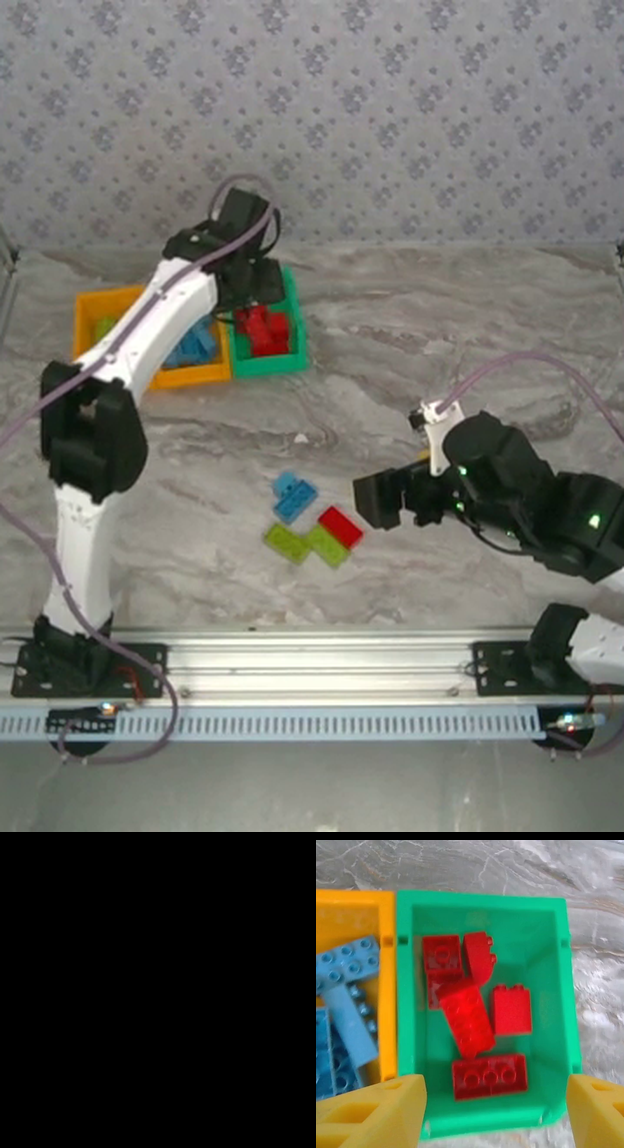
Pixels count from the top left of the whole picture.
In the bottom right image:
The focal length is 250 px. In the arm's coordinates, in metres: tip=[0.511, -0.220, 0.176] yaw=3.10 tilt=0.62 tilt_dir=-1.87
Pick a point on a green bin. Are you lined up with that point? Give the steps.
Green bin: pixel (553, 1001)
Going straight down, the gripper lands at: (469, 1058)
Error right in the picture ≈ 0.060 m
Error up in the picture ≈ 0.045 m
Picture right, in the arm's axes = (cos(yaw), sin(yaw)) = (cos(3.10), sin(3.10)) = (-0.999, 0.042)
Picture up, in the arm's axes = (-sin(yaw), cos(yaw)) = (-0.042, -0.999)
Move = error right × picture right + error up × picture up = 0.060 × (-0.999, 0.042) + 0.045 × (-0.042, -0.999) = (-0.062, -0.042) m
Goal = tip + move = (0.511, -0.220) + (-0.062, -0.042) = (0.449, -0.262) m
Distance to move = √((-0.062)² + (-0.042)²) = 0.075 m
Lined up (within 0.02 m)? 0.075 ≥ 0.02, so no
